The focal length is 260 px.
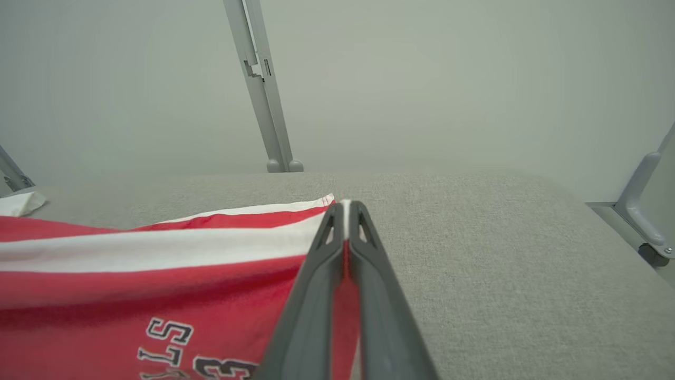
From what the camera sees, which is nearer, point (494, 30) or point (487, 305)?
point (487, 305)

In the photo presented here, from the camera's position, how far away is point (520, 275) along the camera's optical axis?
0.795ft

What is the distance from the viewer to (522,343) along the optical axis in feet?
0.637

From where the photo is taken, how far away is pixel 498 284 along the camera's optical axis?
236 millimetres

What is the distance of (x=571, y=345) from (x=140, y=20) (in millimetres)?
914

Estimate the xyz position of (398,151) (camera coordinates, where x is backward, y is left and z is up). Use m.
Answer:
(-0.698, -0.164, 0.103)

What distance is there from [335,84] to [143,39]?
480mm

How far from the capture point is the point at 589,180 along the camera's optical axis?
682 millimetres

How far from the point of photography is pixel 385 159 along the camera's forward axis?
0.716 metres

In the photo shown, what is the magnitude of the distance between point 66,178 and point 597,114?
5.303 feet

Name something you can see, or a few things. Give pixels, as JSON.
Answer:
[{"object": "shorts", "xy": [158, 274]}]

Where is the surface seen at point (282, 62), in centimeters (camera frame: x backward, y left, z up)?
(-60.3, 12.7, 29.6)

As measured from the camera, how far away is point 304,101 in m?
0.648

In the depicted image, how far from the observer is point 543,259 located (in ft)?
0.838

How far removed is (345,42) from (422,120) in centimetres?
25.5

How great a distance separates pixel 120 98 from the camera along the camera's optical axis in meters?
0.706

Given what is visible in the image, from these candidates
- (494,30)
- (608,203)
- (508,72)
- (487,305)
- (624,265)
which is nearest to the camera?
(487,305)

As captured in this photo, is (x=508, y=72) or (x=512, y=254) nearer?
(x=512, y=254)
